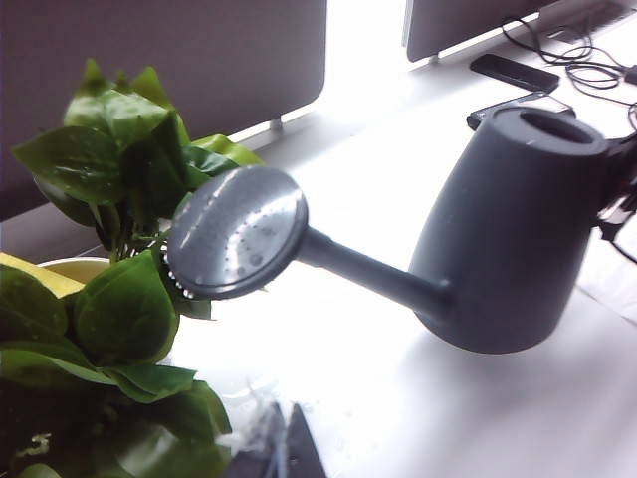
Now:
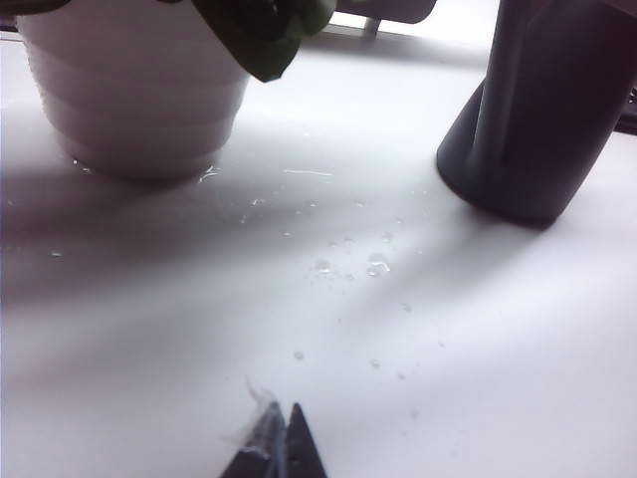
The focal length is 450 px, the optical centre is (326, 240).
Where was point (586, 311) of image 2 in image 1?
[523, 446]
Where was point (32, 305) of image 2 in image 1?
out of view
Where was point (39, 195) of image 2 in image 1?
out of view
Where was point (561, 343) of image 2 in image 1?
out of view
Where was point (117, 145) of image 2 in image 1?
out of view
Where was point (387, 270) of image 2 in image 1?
out of view
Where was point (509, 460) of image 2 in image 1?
out of view
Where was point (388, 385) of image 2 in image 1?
out of view
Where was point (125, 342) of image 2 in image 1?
out of view
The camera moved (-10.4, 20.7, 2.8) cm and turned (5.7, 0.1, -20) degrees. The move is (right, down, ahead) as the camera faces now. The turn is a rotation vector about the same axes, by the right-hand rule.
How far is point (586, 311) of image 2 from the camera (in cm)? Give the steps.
Same point in image 1: (523, 446)
Lens distortion: small
Corrected for the turn = (523, 446) rotated by (-5.7, -0.1, 20) degrees = (439, 562)
Shift in y = 562 − 311 = 251 px
Pixels from centre = 562 − 240 = 322 px
Depth = (focal length × move down − pixels from centre × move ahead) / shift = (450 × 20.7 − 322 × 2.8) / 251 = (9315 − 901.6) / 251 = 8413.4 / 251 = 33.5 cm
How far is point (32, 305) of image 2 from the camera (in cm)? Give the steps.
Same point in image 1: out of view, so can't triangulate
Depth by eye ≈ 22.0 cm
